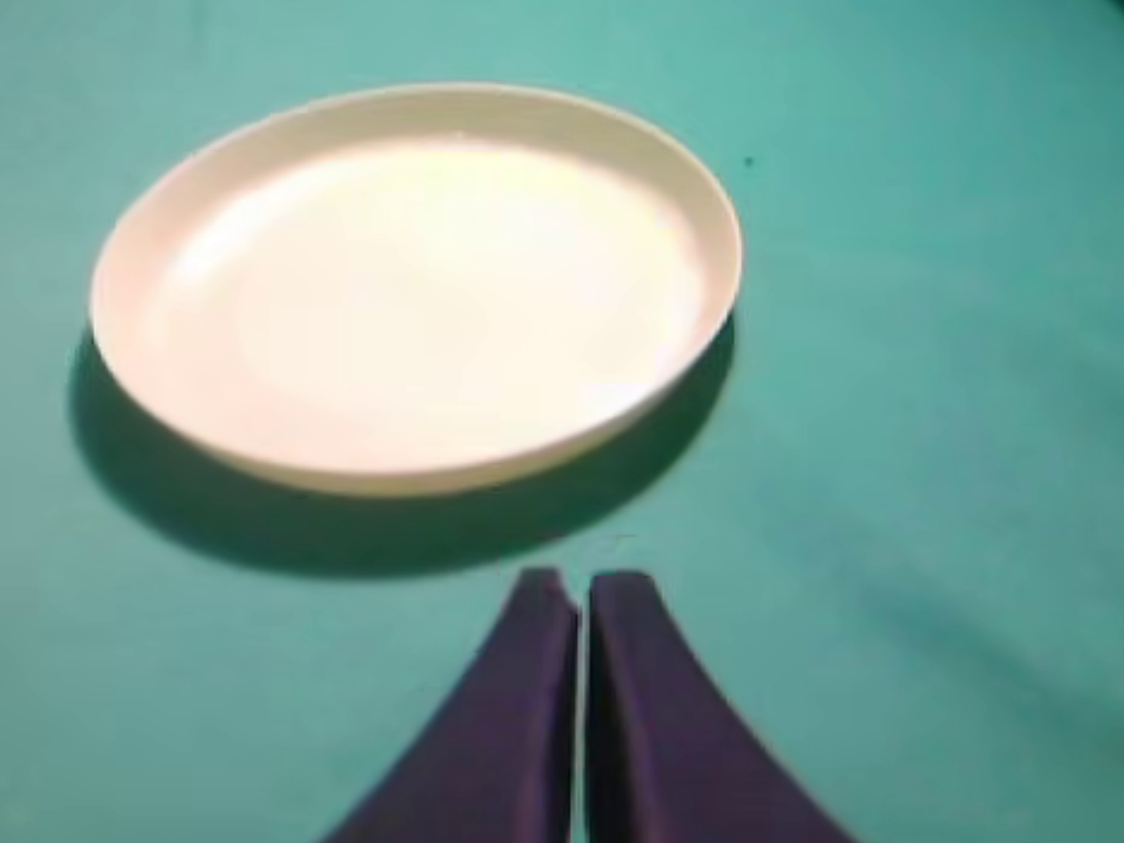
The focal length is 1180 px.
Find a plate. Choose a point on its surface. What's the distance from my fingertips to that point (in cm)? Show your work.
Where the fingertips would meet: at (571, 548), depth ≈ 12.1 cm
Plate: at (429, 285), depth ≈ 34.3 cm
Forward = object depth − fingertip depth = 34.3 − 12.1 = 22.2 cm
Right of the fingertips ≈ -4.3 cm
Down from the fingertips ≈ -3.0 cm
Straight-line distance = √(forward² + right² + down²) = √(22.2² + (-4.3)² + (-3.0)²) = 22.8 cm
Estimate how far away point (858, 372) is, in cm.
32.5
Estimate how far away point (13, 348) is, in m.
0.333
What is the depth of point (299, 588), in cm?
27.3
